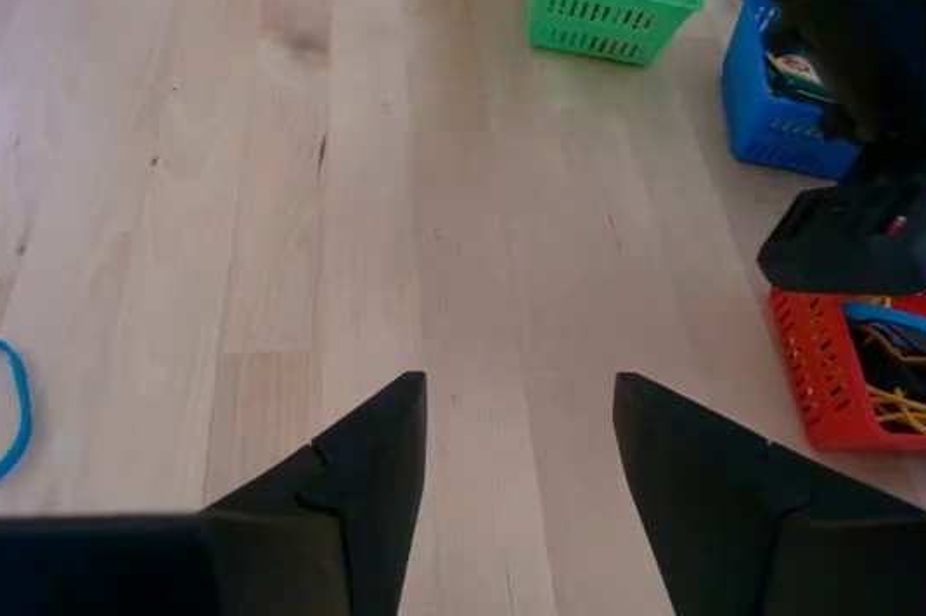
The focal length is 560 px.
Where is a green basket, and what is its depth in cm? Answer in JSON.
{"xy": [618, 26], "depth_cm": 36.4}
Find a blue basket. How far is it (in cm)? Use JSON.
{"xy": [776, 139], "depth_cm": 34.0}
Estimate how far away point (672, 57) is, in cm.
40.6
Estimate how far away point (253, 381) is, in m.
0.254
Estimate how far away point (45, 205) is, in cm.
28.1
